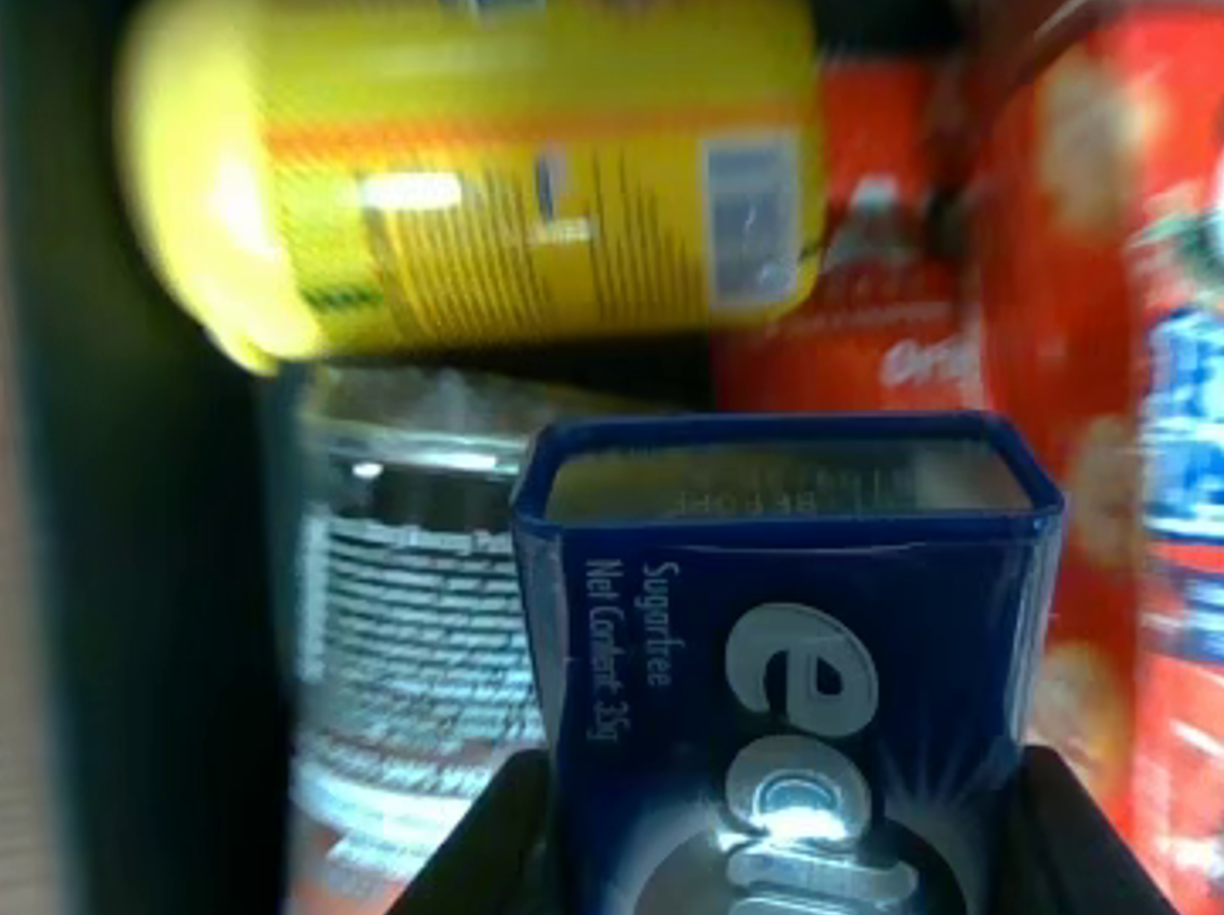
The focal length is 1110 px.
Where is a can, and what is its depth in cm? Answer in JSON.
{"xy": [472, 150], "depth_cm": 14.5}
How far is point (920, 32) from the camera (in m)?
0.187
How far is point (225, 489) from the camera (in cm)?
16.9
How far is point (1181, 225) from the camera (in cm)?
12.9
